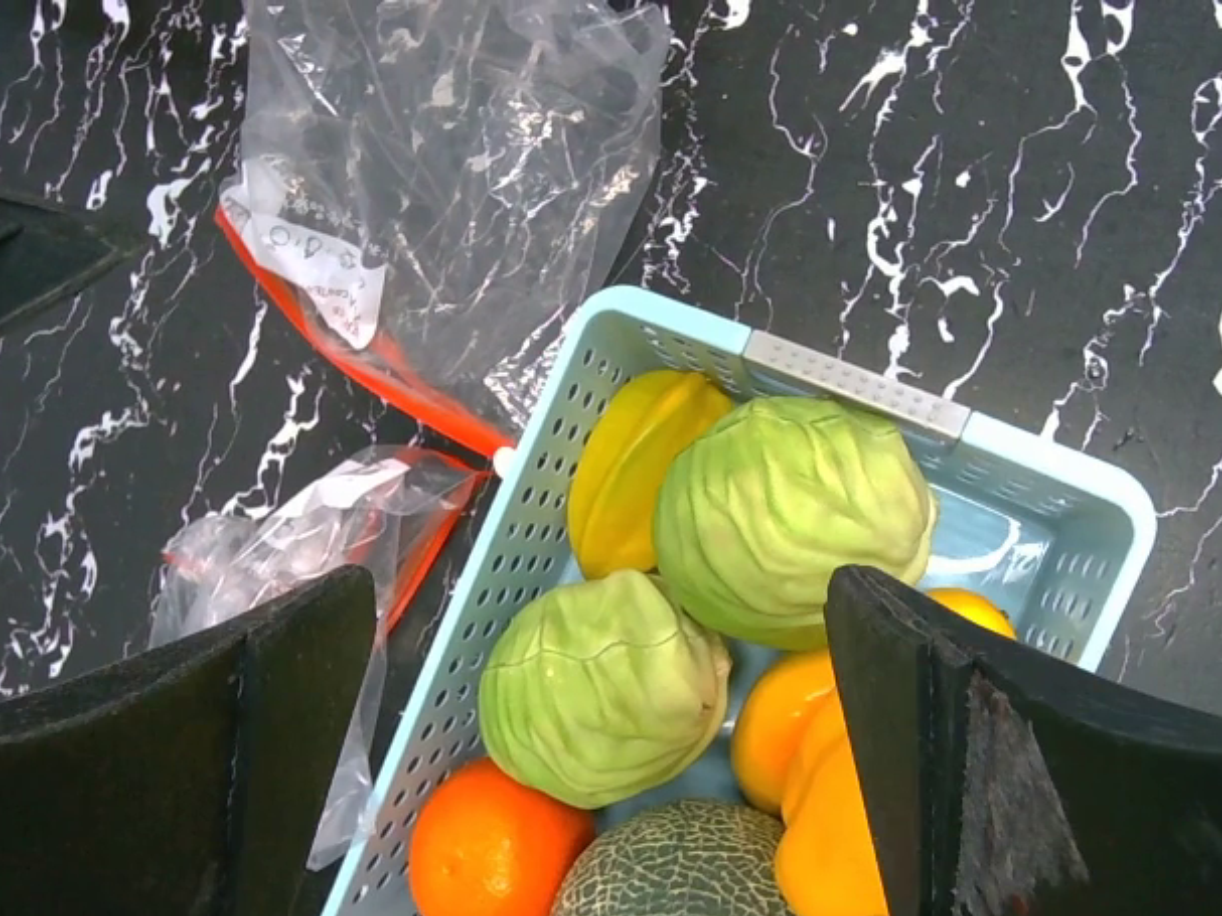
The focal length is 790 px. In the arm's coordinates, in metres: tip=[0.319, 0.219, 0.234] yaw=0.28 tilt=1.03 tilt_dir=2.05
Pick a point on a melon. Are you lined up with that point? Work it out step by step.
Melon: pixel (675, 886)
Going straight down, the gripper lands at: (715, 580)
Error right in the image ≈ -0.018 m
Error up in the image ≈ -0.101 m
Image right, in the arm's axes = (cos(yaw), sin(yaw)) = (cos(0.28), sin(0.28)) = (0.961, 0.276)
Image up, in the arm's axes = (-sin(yaw), cos(yaw)) = (-0.276, 0.961)
Move = error right × image right + error up × image up = -0.018 × (0.961, 0.276) + (-0.101) × (-0.276, 0.961) = (0.011, -0.102) m
Goal = tip + move = (0.319, 0.219) + (0.011, -0.102) = (0.330, 0.117) m
Distance to move = √(0.011² + (-0.102)²) = 0.103 m
Lined up (within 0.02 m)? 0.103 ≥ 0.02, so no
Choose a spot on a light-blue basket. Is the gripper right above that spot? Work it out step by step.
Light-blue basket: pixel (1047, 528)
Going straight down, the gripper lands at: (715, 580)
Error right in the image ≈ 0.117 m
Error up in the image ≈ 0.020 m
Image right, in the arm's axes = (cos(yaw), sin(yaw)) = (cos(0.28), sin(0.28)) = (0.961, 0.276)
Image up, in the arm's axes = (-sin(yaw), cos(yaw)) = (-0.276, 0.961)
Move = error right × image right + error up × image up = 0.117 × (0.961, 0.276) + 0.020 × (-0.276, 0.961) = (0.107, 0.052) m
Goal = tip + move = (0.319, 0.219) + (0.107, 0.052) = (0.426, 0.271) m
Distance to move = √(0.107² + 0.052²) = 0.119 m
Lined up (within 0.02 m)? 0.119 ≥ 0.02, so no
